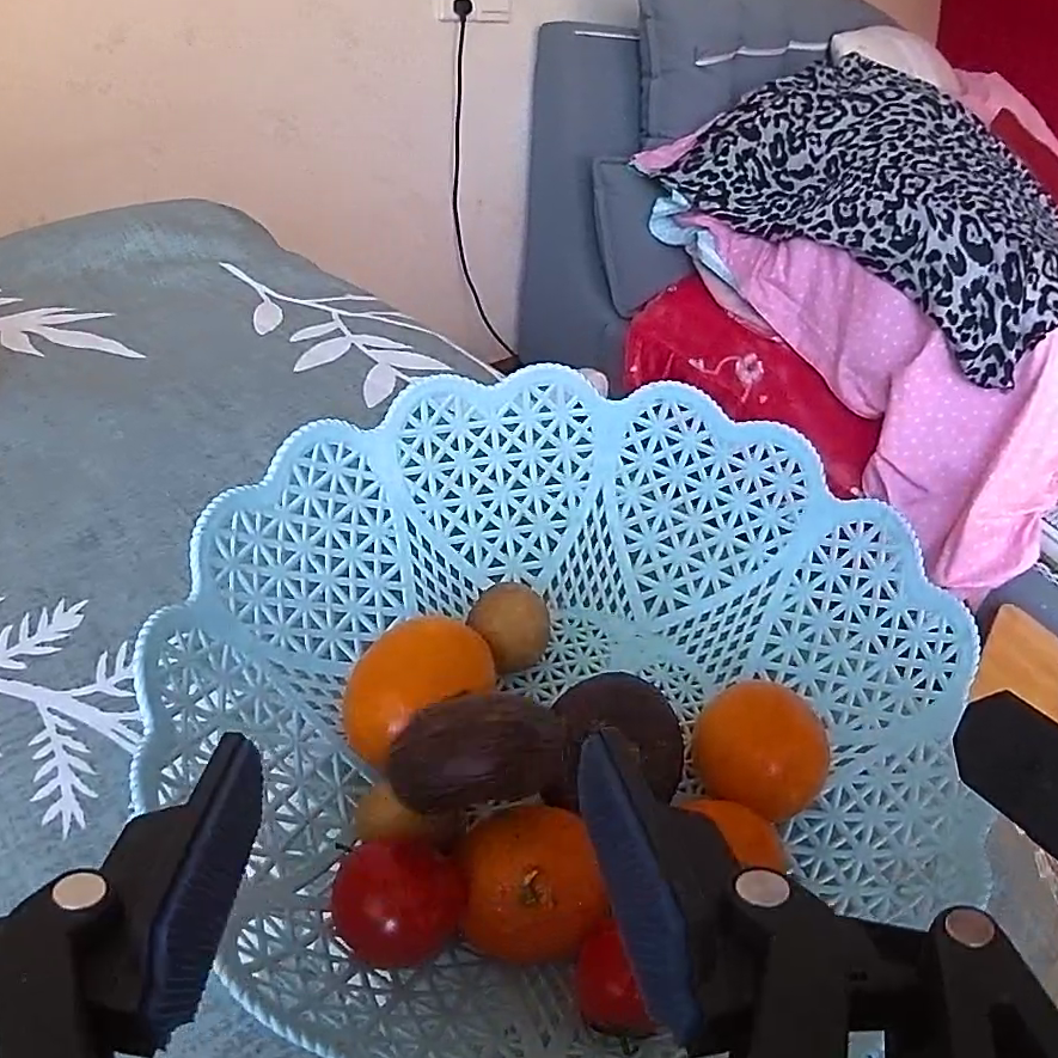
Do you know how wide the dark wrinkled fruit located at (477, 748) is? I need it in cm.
about 2.4 cm
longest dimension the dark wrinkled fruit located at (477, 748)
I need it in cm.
about 3.9 cm
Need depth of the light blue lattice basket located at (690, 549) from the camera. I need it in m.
about 0.229 m
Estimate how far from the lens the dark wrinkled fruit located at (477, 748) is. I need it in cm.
about 14.9 cm
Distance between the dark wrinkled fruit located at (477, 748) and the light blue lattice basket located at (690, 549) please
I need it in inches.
about 4.6 in
